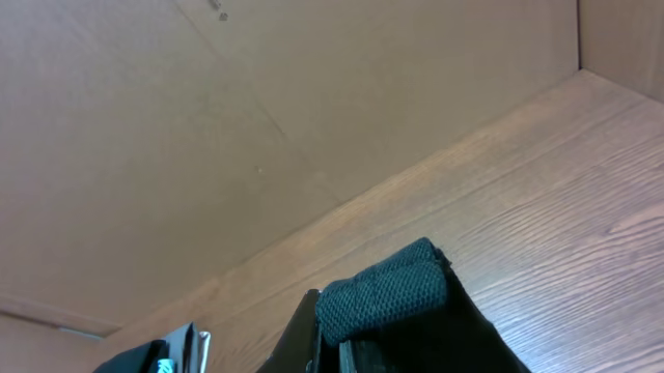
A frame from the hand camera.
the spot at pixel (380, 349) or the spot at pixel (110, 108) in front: spot at pixel (380, 349)
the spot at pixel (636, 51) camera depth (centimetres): 63.9
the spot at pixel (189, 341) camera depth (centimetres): 80.7
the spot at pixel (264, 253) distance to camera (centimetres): 95.6
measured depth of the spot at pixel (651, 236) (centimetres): 52.1
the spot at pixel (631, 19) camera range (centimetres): 61.2
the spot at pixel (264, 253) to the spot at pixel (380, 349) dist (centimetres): 93.0
